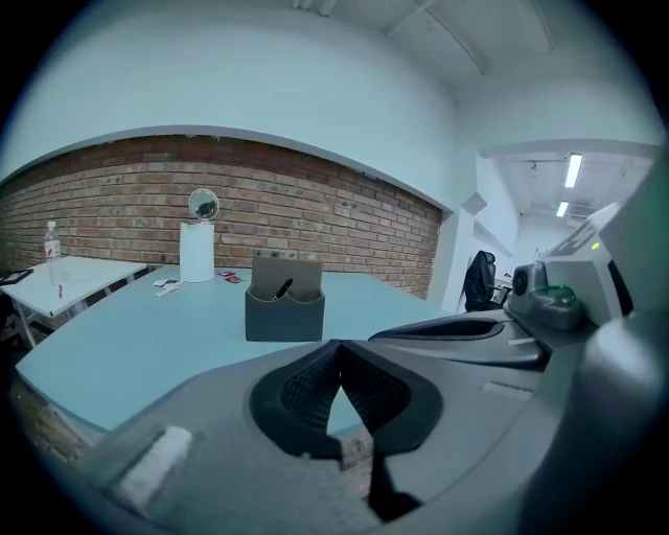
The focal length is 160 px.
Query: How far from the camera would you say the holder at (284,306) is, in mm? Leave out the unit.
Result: 285
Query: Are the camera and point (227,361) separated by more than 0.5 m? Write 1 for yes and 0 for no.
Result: 0
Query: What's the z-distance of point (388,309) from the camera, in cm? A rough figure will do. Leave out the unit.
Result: 52
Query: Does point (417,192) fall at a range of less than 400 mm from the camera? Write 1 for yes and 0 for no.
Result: 0
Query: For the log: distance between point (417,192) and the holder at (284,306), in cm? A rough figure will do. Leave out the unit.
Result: 117
